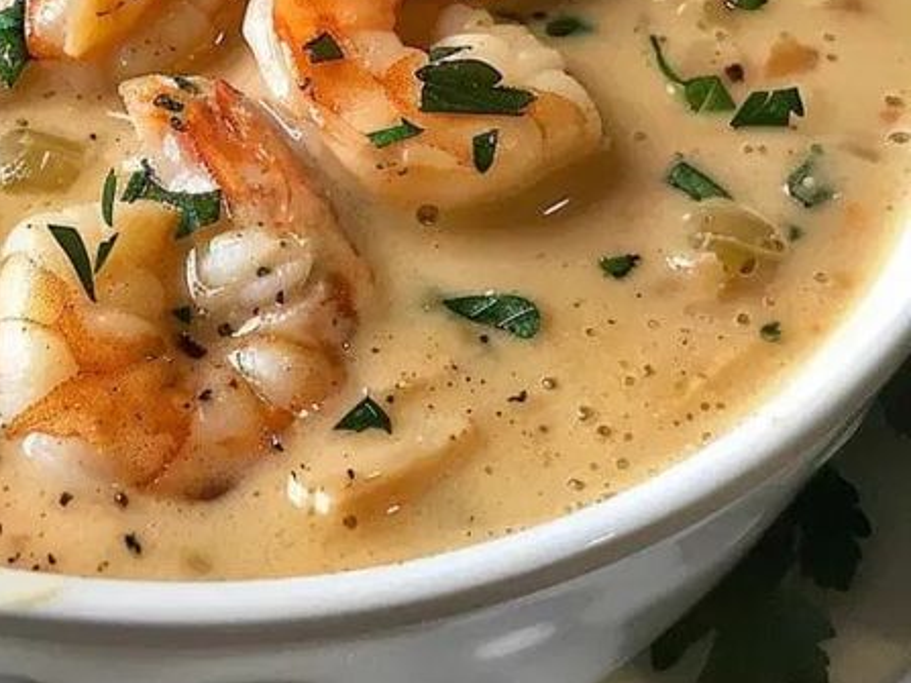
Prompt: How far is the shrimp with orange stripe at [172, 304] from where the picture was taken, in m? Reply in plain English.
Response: The shrimp with orange stripe at [172, 304] has a depth from the camera of 0.311m.

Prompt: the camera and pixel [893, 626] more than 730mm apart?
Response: no

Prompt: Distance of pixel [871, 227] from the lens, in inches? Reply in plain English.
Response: The range from the camera to pixel [871, 227] is 12.7in.

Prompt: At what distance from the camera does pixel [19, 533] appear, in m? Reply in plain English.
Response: From the viewpoint of this photo, pixel [19, 533] is 0.293m away.

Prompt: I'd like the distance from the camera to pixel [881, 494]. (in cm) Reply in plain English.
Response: Measured from the camera, pixel [881, 494] is 33.4cm away.

